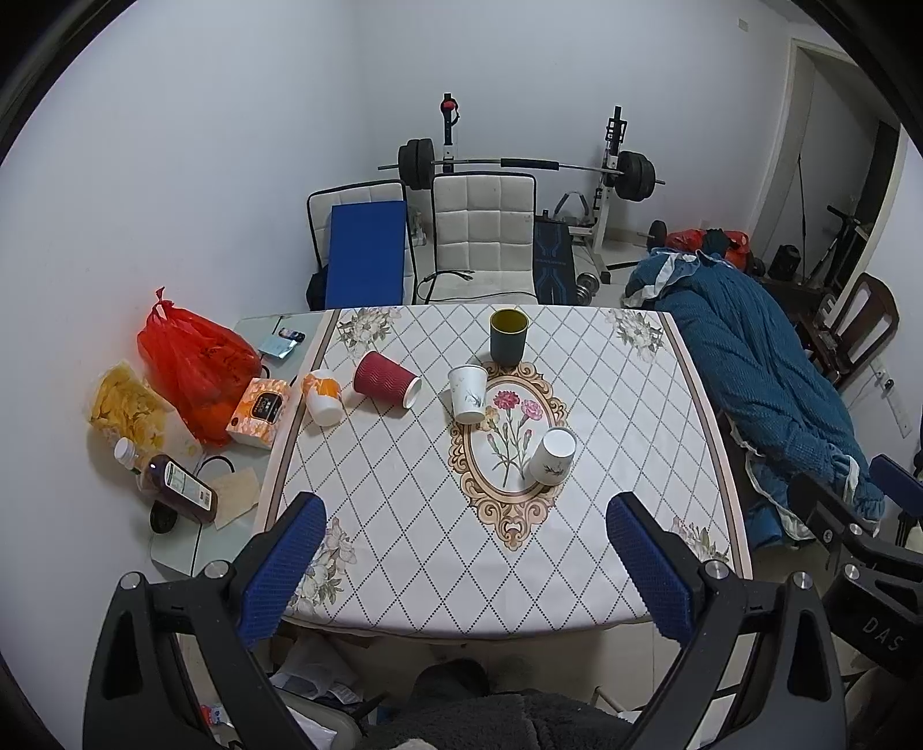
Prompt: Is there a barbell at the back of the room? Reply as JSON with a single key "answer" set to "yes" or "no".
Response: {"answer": "yes"}

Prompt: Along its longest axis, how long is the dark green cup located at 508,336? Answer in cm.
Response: Somewhere around 11.7cm.

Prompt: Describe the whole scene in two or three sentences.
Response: A table with a white, diamond-patterned cloth stands in a white-walled room, with several cups on it, some upright and some tipped over or upside down. A small side table on the left holds a red bag, a bottle and a box, and blue bedding lies on the right. Behind the table are white chairs and a barbell on a rack, and dark gripper parts with blue pads show in the foreground.

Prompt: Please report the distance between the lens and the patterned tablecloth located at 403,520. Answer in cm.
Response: 52.4cm.

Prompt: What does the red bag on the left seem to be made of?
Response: Thin plastic

